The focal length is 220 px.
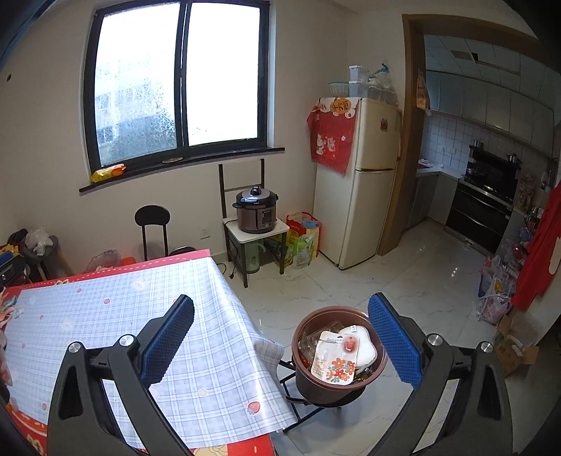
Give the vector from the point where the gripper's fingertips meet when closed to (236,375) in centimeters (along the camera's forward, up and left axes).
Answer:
(23.3, -25.3, 8.7)

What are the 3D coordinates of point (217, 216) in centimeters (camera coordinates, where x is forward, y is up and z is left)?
(166.9, 12.6, 49.0)

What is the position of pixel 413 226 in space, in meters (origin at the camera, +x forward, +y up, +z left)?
(2.482, 0.084, -1.784)

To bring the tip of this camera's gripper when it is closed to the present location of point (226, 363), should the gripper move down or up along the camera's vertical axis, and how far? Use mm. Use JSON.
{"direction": "down", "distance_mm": 243}

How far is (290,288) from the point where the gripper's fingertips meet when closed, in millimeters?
1533

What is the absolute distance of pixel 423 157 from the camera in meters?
2.887

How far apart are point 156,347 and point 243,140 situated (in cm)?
175.4

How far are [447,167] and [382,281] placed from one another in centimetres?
243.3

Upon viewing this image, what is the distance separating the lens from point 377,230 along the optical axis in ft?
5.853

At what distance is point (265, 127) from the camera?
1644 mm

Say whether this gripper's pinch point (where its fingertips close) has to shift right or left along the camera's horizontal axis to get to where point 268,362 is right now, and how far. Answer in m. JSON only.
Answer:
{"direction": "left", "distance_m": 0.026}

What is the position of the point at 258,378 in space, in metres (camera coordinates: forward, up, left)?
(0.348, -0.282, 0.040)

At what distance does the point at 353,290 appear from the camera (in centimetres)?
157.9

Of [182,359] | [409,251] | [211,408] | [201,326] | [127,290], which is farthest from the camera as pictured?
[409,251]

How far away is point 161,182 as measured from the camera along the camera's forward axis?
4.259 feet

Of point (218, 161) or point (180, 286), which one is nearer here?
point (180, 286)

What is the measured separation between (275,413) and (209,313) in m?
0.313

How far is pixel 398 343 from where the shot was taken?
7.5cm

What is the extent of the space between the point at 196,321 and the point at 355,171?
4.329ft

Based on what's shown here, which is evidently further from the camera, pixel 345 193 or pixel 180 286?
pixel 345 193

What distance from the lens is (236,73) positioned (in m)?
1.321

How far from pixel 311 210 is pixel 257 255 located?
0.752 metres

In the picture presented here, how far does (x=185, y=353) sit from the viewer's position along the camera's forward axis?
41.2 centimetres

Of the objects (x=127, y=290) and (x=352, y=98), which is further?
(x=352, y=98)

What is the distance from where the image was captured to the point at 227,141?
5.074 ft

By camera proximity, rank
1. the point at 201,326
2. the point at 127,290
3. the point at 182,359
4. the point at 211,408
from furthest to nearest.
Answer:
the point at 127,290 → the point at 201,326 → the point at 182,359 → the point at 211,408

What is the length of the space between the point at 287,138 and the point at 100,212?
5.061 feet
